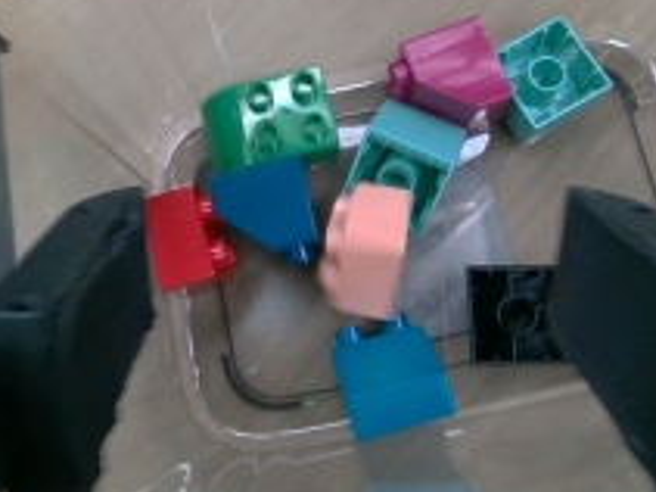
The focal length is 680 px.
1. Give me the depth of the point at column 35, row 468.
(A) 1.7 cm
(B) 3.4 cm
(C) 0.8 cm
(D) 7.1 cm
(D)
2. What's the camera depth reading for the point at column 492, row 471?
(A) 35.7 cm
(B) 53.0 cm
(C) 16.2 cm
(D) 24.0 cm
(D)
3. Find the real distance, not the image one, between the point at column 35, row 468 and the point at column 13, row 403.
0.8 cm
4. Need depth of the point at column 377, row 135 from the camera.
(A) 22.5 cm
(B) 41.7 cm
(A)
